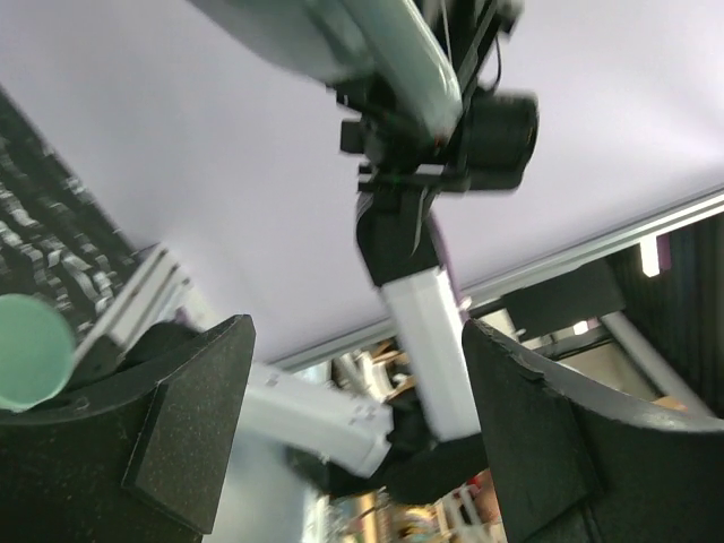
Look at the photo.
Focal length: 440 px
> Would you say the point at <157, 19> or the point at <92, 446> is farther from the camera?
point at <157, 19>
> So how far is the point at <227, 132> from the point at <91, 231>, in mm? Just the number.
220
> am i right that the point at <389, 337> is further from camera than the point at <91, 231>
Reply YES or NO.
YES.
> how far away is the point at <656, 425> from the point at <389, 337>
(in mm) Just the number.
751
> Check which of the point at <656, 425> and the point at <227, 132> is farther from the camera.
point at <227, 132>
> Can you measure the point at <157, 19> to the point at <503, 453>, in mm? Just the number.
625
